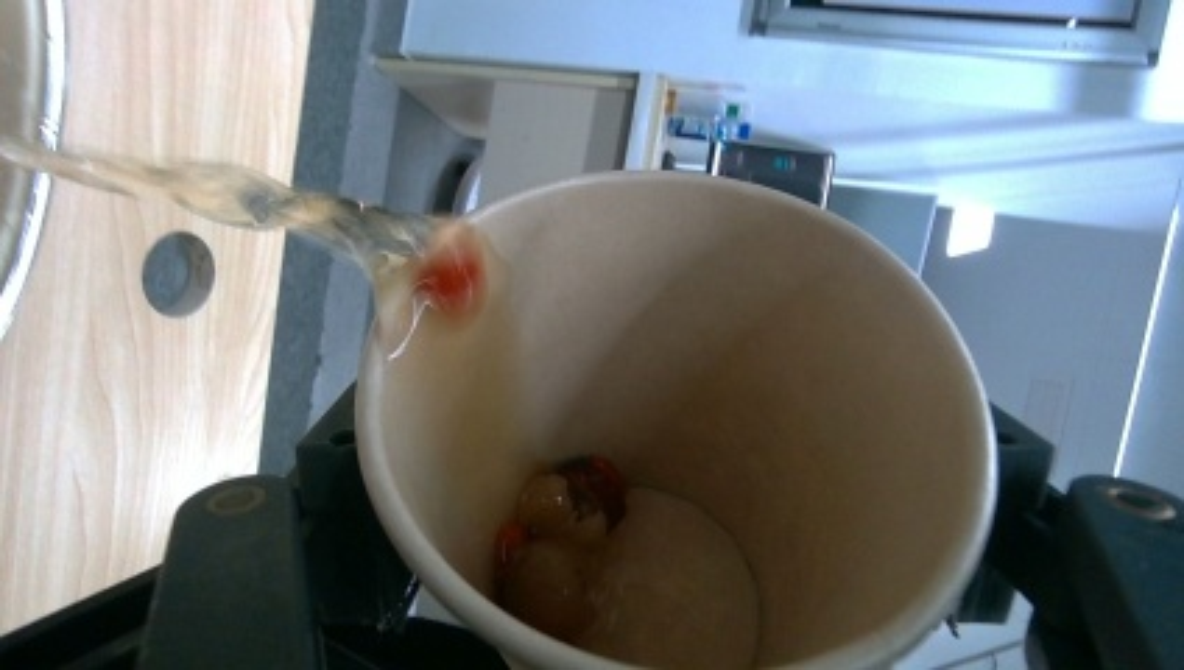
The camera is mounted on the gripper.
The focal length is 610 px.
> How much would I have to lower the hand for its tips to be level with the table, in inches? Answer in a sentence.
The tips are 11.0 inches up.
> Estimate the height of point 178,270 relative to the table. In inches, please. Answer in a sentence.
It's 0.0 inches up.
